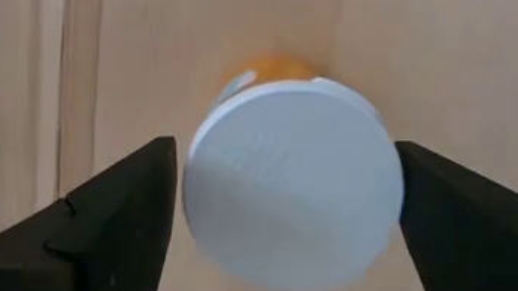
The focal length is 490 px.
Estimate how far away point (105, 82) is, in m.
0.164
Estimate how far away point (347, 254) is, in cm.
9.9
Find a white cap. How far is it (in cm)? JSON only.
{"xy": [294, 172], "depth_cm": 9.5}
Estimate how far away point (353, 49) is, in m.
0.169
